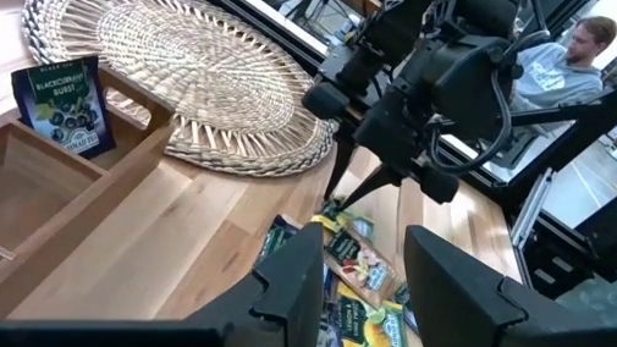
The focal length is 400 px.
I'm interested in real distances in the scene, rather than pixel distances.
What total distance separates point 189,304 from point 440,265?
250 mm

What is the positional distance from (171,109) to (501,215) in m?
0.593

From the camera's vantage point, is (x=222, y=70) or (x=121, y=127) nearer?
(x=121, y=127)

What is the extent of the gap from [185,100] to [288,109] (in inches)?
6.01

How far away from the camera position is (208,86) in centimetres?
48.8

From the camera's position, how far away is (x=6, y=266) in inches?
8.08

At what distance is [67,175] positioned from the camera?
0.273 meters

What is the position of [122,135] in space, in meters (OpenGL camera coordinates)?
(-0.156, 0.032, -0.345)

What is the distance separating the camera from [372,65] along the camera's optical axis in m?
0.665

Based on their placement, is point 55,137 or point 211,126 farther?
point 211,126

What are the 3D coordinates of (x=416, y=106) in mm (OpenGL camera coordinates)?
(104, 64, -377)

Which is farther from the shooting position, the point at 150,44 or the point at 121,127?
the point at 150,44

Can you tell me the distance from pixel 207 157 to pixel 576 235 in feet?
2.429

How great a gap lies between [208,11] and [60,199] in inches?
17.67

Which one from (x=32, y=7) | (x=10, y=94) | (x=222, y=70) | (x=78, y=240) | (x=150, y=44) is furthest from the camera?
(x=222, y=70)

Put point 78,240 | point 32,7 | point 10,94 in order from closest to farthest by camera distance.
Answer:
1. point 78,240
2. point 10,94
3. point 32,7

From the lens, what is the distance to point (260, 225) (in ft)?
1.242

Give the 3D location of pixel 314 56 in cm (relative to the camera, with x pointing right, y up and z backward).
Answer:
(1.2, 21.3, -72.4)

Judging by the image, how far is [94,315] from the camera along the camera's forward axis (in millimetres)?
253

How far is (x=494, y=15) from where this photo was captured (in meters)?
0.367

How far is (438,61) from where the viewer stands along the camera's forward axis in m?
0.350

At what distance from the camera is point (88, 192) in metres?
0.258

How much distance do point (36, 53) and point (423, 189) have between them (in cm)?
39.7
